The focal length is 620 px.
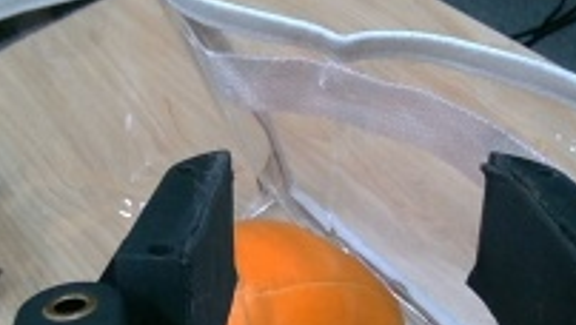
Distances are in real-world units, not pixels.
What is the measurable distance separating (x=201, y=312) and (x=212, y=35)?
0.547 feet

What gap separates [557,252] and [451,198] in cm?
31.8

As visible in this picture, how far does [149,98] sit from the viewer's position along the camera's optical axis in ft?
1.59

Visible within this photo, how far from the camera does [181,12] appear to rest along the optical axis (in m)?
0.22

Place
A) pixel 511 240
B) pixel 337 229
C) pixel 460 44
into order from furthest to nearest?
pixel 337 229 → pixel 460 44 → pixel 511 240

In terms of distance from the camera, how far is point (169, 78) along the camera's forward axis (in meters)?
0.49

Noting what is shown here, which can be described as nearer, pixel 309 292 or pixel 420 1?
pixel 309 292

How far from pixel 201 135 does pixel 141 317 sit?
379 millimetres

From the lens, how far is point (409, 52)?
0.634 feet

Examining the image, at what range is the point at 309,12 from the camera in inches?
21.03

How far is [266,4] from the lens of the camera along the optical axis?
547 millimetres

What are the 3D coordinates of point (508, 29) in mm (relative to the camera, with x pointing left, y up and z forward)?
(-512, 307, 1428)

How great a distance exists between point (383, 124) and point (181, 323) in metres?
0.18

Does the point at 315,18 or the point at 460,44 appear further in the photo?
the point at 315,18

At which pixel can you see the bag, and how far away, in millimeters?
(446, 55), 189 millimeters

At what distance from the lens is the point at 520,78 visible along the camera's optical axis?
0.18 metres

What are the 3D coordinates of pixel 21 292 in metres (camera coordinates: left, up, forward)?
(0.163, -0.080, 0.382)

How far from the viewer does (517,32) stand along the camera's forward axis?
1.42m
